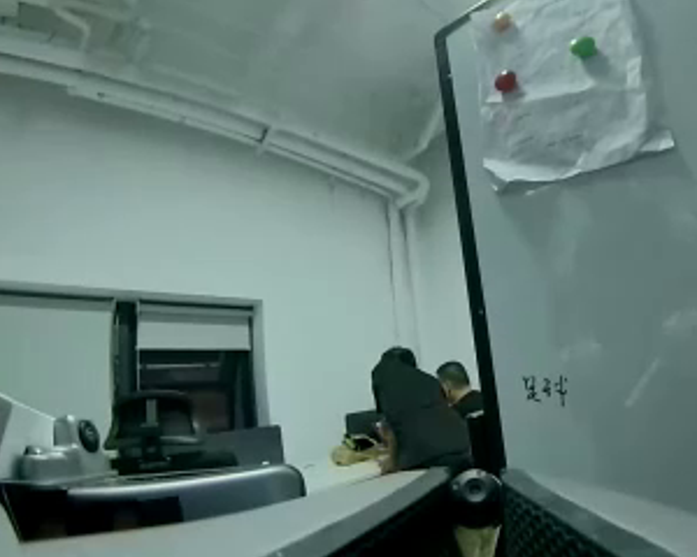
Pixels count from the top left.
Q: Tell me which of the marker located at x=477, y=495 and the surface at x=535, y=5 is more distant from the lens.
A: It's the surface at x=535, y=5.
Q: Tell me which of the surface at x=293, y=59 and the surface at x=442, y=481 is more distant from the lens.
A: It's the surface at x=293, y=59.
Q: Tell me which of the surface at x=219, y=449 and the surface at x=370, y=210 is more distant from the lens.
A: It's the surface at x=370, y=210.
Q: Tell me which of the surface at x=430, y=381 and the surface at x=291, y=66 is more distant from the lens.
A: It's the surface at x=291, y=66.
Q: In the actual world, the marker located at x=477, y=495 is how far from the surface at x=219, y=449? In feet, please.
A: Just about 4.3 feet.
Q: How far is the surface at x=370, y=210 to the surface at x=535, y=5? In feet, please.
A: Somewhere around 9.0 feet.
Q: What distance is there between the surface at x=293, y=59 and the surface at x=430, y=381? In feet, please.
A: Just about 8.1 feet.
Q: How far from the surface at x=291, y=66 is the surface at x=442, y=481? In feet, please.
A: It comes to 10.0 feet.
